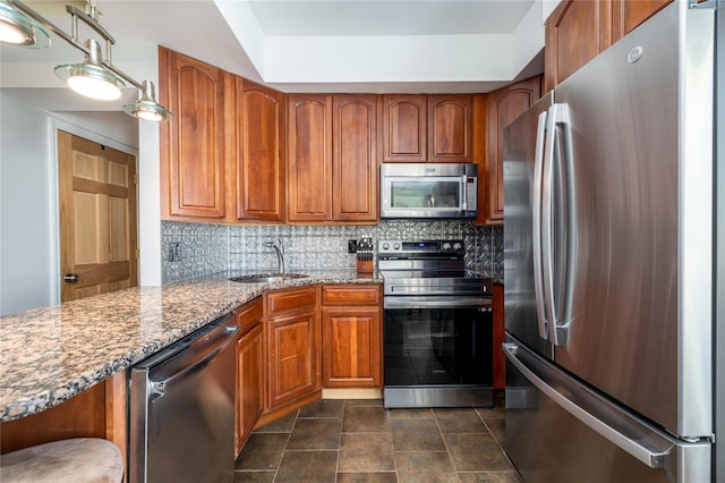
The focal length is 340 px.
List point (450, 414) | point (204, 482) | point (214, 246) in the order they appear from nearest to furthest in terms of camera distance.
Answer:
point (204, 482) → point (450, 414) → point (214, 246)

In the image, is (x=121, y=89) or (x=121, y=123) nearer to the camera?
(x=121, y=89)

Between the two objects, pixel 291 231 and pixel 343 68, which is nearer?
pixel 343 68

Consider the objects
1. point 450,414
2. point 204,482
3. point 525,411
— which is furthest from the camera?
point 450,414

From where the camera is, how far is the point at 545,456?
1361mm

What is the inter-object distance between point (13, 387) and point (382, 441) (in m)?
1.79

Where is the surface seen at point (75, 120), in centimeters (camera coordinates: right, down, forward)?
(-227, -95, 268)

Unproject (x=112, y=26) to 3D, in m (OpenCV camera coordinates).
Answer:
(-1.33, -1.15, 1.81)

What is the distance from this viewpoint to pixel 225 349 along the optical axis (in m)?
1.46

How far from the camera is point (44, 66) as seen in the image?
83.7 inches

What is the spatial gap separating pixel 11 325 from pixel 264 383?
131 centimetres

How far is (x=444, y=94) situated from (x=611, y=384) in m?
2.33

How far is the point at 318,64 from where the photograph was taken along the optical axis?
97.7 inches

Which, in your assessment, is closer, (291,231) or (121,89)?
(121,89)

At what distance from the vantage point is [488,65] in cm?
247

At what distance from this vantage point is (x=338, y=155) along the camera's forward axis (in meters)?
2.72

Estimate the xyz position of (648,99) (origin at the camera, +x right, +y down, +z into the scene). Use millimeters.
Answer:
(736, -366, 871)

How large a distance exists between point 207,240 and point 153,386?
1.88 m

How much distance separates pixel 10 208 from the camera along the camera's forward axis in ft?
7.36

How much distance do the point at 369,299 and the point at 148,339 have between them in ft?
5.29

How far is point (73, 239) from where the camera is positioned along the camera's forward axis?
2623mm

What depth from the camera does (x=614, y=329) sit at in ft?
3.24

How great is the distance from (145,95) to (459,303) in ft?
7.01
